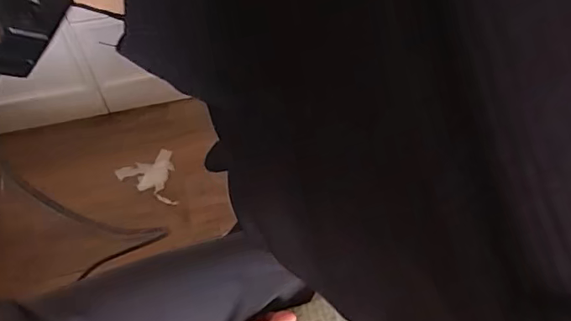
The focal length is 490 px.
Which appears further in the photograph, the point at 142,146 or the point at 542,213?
the point at 142,146

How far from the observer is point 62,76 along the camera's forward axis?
1.077 m

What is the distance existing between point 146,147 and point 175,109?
132mm

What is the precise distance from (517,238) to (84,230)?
94.4cm

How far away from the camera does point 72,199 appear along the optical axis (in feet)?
3.641

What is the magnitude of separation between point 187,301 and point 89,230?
670 millimetres

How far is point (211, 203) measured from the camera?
115.6cm

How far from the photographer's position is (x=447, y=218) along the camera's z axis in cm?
43.9

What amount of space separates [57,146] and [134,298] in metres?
0.835

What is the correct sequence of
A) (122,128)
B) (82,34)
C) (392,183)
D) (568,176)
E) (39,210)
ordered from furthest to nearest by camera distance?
(122,128) → (39,210) → (82,34) → (392,183) → (568,176)

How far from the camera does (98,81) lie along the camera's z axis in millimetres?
1108

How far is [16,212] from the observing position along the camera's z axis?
108.7 centimetres

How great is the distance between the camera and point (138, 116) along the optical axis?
48.54 inches

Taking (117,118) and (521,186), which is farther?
(117,118)

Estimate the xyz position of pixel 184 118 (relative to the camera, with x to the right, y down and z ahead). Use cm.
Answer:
(-25.4, -10.7, 122.8)

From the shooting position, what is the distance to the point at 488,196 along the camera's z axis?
0.409m

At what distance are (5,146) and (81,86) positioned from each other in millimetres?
274

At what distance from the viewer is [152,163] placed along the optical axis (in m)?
1.143

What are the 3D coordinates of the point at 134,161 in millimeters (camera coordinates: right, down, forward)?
(-352, 3, 1142)

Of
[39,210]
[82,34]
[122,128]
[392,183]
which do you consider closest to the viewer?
[392,183]

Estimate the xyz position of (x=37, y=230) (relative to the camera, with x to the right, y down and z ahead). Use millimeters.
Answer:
(-549, 155, 1082)

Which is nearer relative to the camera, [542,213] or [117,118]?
[542,213]

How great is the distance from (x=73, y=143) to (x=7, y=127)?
5.83 inches
